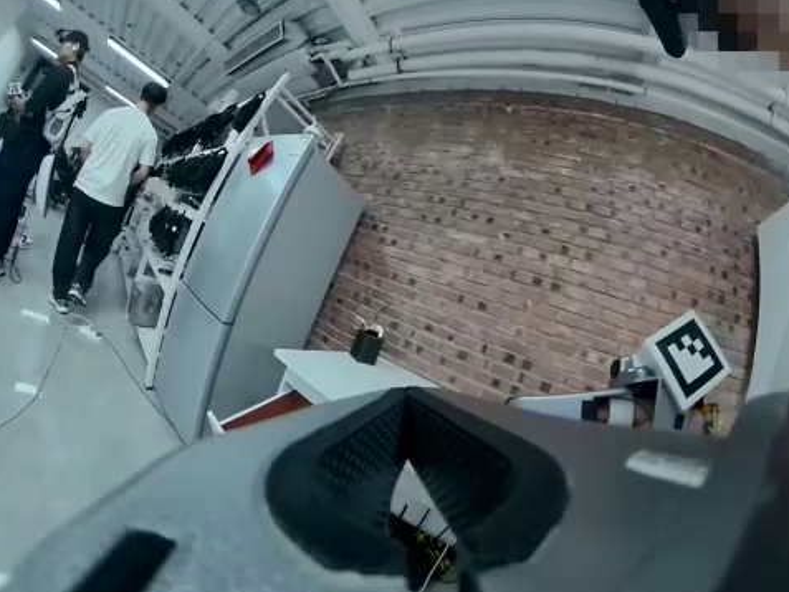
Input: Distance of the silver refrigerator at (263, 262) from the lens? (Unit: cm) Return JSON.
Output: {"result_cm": 94.1}
